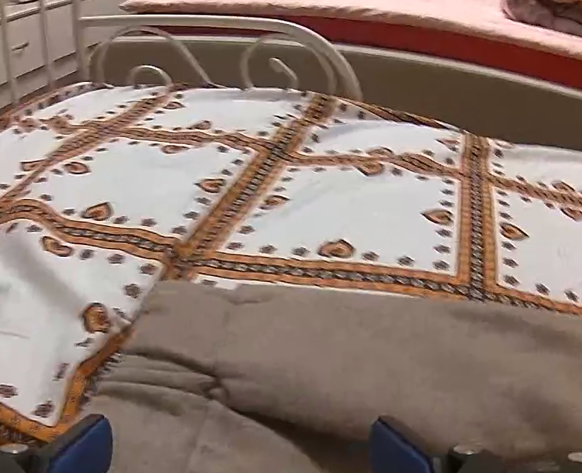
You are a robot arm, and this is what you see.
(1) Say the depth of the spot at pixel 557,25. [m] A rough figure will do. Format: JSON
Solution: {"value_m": 1.14}
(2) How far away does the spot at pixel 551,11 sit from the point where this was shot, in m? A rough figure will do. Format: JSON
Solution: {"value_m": 1.14}
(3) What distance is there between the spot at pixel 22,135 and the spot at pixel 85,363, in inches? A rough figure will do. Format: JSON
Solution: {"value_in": 16}
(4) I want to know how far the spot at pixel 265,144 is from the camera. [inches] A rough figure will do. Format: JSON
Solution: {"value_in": 21}
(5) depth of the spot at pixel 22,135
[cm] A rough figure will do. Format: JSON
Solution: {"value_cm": 55}
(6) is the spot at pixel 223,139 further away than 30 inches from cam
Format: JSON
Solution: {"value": false}
